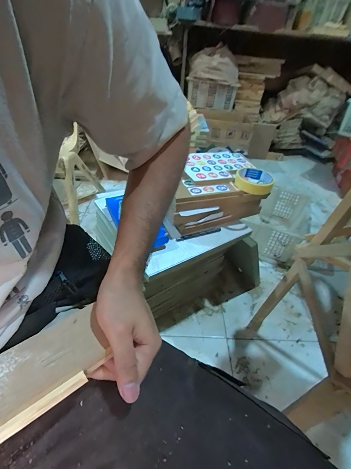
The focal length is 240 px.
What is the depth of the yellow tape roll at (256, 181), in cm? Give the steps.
Edges: (234, 181), (274, 181)
True size ≈ 9.6 cm
Size in pixels = 274 − 234 = 40 px
Distance = focal length × true size ÷ size in pixels = 240 × 9.6 ÷ 40 = 57.6 cm
